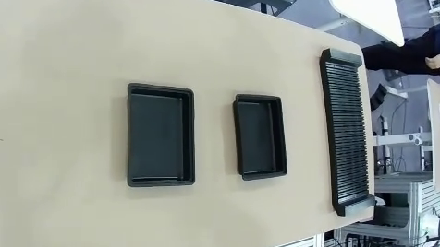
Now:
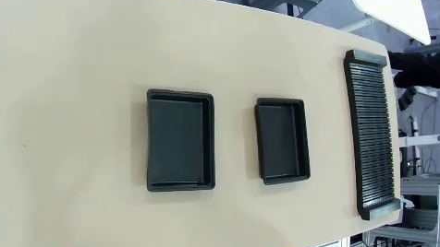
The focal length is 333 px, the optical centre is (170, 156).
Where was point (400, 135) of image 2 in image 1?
[373, 133]
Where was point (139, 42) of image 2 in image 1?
[120, 36]
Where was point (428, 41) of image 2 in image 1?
[402, 43]
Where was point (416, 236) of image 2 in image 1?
[387, 233]
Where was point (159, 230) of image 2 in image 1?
[139, 227]
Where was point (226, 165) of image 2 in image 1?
[206, 161]
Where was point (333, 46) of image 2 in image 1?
[309, 45]
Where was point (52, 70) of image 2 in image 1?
[31, 62]
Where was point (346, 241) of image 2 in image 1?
[320, 237]
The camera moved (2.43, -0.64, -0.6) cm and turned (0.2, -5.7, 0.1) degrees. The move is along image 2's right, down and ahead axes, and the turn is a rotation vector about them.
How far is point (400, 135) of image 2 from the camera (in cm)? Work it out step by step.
Match in image 1: (373, 133)
Lens distortion: too large to triangulate
Depth ~ 220.0 cm
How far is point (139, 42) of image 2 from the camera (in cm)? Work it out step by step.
Match in image 1: (120, 36)
Lens distortion: too large to triangulate
Depth ~ 63.0 cm
